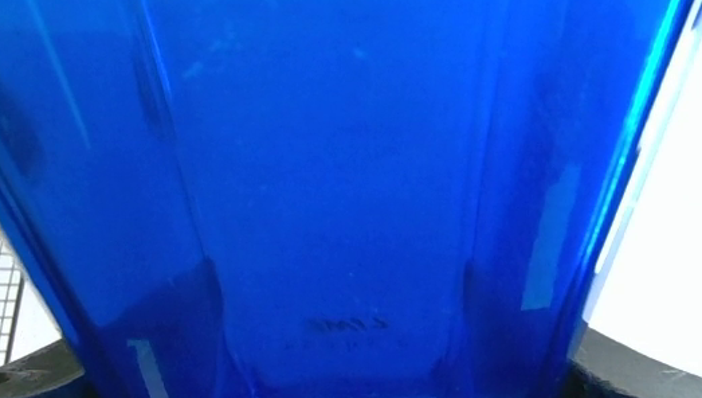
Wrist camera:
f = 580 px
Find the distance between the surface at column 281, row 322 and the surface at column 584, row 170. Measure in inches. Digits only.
1.7
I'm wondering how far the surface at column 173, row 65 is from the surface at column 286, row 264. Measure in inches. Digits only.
1.1
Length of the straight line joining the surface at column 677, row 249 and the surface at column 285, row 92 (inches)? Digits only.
17.4
